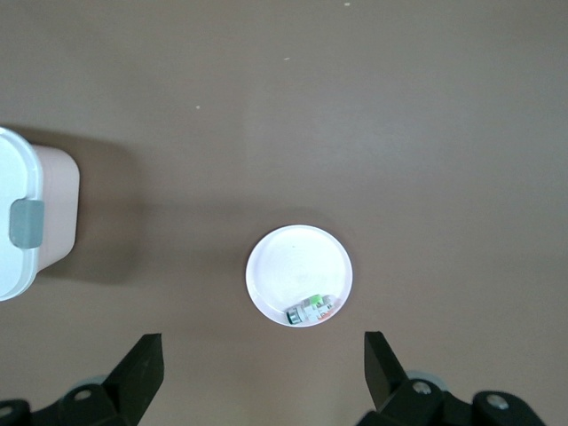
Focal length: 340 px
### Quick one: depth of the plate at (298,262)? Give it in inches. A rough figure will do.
24 in

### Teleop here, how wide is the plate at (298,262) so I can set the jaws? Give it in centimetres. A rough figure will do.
19 cm

